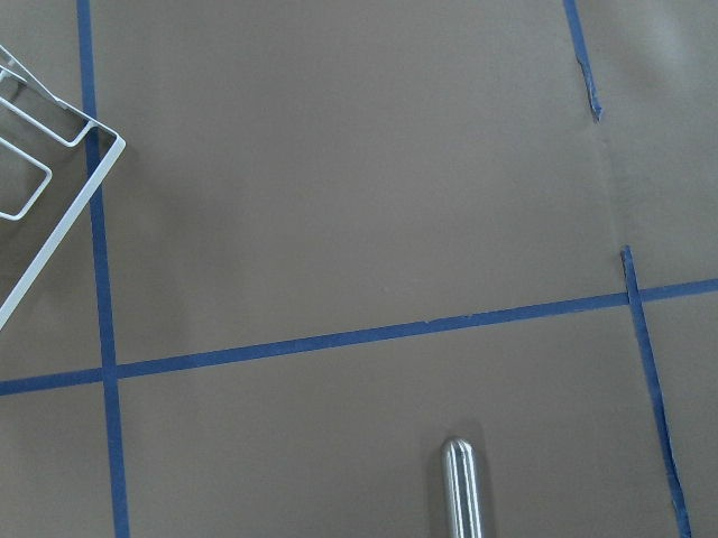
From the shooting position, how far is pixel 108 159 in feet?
1.296

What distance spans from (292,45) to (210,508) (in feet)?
1.173

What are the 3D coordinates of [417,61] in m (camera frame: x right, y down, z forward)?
(0.048, -0.173, 0.427)

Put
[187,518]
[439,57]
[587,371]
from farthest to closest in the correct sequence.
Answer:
[439,57], [587,371], [187,518]

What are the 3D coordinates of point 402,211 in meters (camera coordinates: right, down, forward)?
(0.033, -0.048, 0.407)

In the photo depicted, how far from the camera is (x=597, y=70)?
0.436 meters

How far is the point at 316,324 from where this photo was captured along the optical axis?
390mm

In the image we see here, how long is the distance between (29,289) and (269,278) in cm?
17.4

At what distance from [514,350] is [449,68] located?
0.763 ft

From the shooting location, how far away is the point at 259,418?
0.377 m

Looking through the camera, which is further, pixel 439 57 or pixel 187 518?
pixel 439 57

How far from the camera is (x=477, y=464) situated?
38.2cm

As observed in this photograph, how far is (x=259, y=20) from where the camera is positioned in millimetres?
423

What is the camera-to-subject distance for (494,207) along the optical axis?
412mm

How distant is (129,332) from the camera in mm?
380

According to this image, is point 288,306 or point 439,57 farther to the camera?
point 439,57

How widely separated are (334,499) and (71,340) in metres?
0.222

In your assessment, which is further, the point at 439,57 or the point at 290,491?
the point at 439,57

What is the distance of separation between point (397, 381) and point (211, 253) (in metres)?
0.169

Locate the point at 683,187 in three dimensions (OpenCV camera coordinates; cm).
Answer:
(26.5, -6.9, 42.6)

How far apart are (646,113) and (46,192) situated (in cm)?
48.1

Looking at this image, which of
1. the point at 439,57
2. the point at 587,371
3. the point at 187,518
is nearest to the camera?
the point at 187,518

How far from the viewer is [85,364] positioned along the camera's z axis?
375 millimetres
